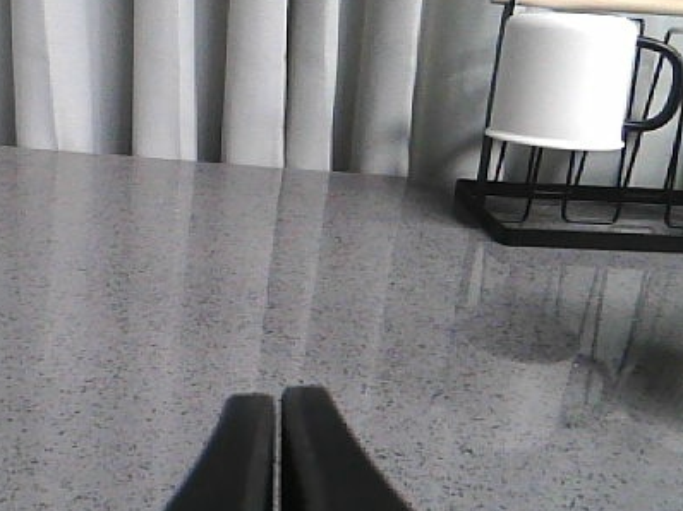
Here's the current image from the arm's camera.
Q1. Before I do anything, I need to know how wide the cup near (568, 62) is.
A1. roughly 90 millimeters

Q2. How long would the cup near (568, 62) be if I held it up to a ruler?
A2. Probably 131 millimeters.

Q3. What distance is the cup near (568, 62) from the camera at?
A3. 566 millimeters from the camera.

